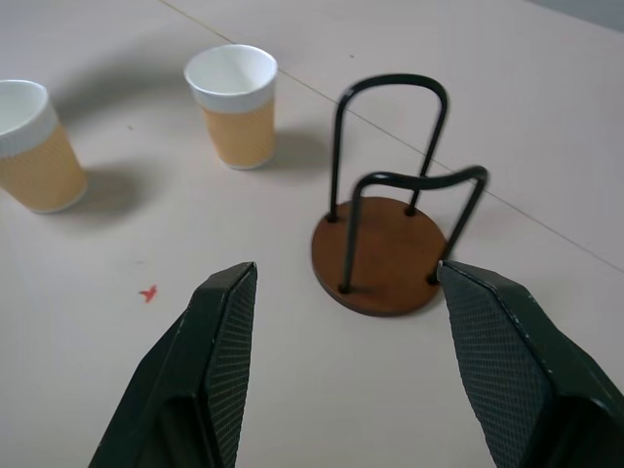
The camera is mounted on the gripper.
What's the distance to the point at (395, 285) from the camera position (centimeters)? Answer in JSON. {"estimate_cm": 27.8}
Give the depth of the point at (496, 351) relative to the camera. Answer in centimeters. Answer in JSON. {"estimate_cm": 7.4}
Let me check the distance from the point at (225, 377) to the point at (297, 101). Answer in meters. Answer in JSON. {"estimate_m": 0.386}
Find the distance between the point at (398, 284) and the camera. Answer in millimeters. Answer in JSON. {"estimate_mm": 278}
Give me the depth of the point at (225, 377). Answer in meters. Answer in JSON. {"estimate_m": 0.070}
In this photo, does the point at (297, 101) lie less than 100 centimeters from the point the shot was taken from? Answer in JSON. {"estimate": true}
